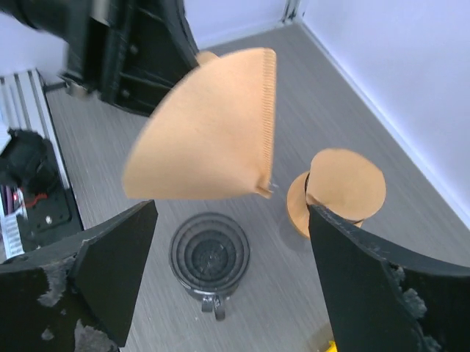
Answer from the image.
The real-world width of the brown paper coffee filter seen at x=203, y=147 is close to 3.2 inches.
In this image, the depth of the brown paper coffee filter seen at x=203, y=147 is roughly 7.0 inches.
